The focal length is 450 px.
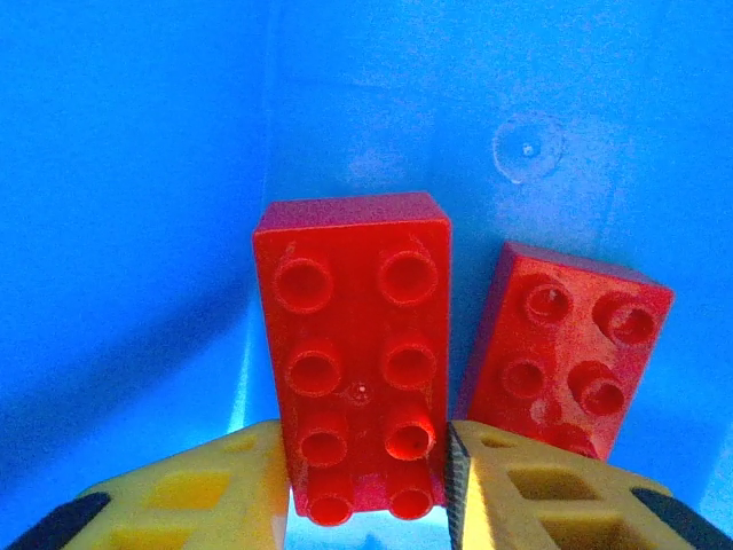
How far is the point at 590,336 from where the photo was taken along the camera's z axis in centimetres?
9.1

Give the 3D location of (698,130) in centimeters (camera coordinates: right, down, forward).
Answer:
(7.3, -3.2, 9.6)

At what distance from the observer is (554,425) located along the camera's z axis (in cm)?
9.6

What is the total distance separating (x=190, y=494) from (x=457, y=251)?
0.243ft

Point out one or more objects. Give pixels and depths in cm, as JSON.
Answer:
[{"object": "red eight-stud brick", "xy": [352, 332], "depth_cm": 7.8}]

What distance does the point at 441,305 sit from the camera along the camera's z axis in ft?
0.252

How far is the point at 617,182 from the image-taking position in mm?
100

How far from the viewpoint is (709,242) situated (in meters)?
0.101

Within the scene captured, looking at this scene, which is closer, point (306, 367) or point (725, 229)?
point (306, 367)

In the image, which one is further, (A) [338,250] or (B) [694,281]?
(B) [694,281]

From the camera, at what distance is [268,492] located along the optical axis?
0.072 metres

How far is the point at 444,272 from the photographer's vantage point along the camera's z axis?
75 millimetres

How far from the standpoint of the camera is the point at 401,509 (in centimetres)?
9.0

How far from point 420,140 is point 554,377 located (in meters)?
0.060

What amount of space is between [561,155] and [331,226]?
0.197 ft

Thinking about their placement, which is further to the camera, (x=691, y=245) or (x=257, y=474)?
(x=691, y=245)

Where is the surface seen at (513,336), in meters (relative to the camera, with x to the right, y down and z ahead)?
(0.031, 0.012, 0.093)

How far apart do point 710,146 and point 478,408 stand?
7.6 centimetres
